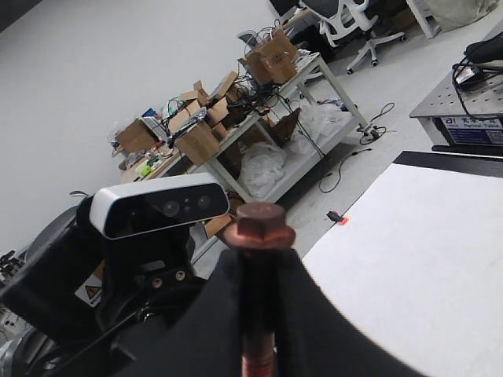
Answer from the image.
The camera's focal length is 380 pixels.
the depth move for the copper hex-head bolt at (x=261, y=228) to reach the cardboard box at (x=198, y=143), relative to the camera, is farther
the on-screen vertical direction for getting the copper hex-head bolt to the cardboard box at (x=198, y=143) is up
